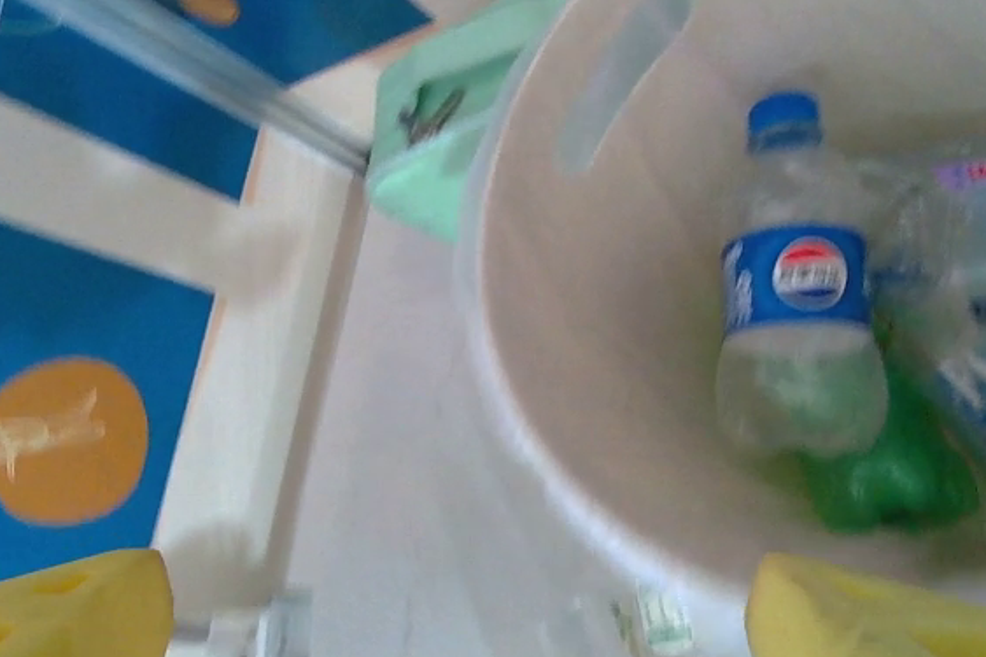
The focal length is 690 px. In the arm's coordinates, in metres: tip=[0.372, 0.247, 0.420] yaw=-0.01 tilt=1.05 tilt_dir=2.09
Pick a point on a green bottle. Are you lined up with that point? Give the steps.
Green bottle: pixel (883, 480)
Going straight down, the gripper lands at: (939, 610)
Error right in the picture ≈ 0.008 m (measured parallel to the ground, though from here the point appears left of the landing spot)
Error up in the picture ≈ 0.051 m
Picture right, in the arm's axes = (cos(yaw), sin(yaw)) = (cos(-0.01), sin(-0.01)) = (1.000, -0.010)
Picture up, in the arm's axes = (-sin(yaw), cos(yaw)) = (0.010, 1.000)
Move = error right × picture right + error up × picture up = 0.008 × (1.000, -0.010) + 0.051 × (0.010, 1.000) = (0.009, 0.051) m
Target = tip + move = (0.372, 0.247) + (0.009, 0.051) = (0.381, 0.298) m
Distance to move = √(0.009² + 0.051²) = 0.052 m
Lined up (within 0.02 m)? 0.052 ≥ 0.02, so no
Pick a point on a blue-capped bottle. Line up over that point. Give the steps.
Blue-capped bottle: pixel (795, 340)
Going straight down, the gripper lands at: (939, 610)
Error right in the picture ≈ -0.004 m
Error up in the picture ≈ 0.104 m
Picture right, in the arm's axes = (cos(yaw), sin(yaw)) = (cos(-0.01), sin(-0.01)) = (1.000, -0.010)
Picture up, in the arm's axes = (-sin(yaw), cos(yaw)) = (0.010, 1.000)
Move = error right × picture right + error up × picture up = -0.004 × (1.000, -0.010) + 0.104 × (0.010, 1.000) = (-0.003, 0.104) m
Target = tip + move = (0.372, 0.247) + (-0.003, 0.104) = (0.369, 0.351) m
Distance to move = √((-0.003)² + 0.104²) = 0.104 m
Lined up before moving (within 0.02 m)? 0.104 ≥ 0.02, so no
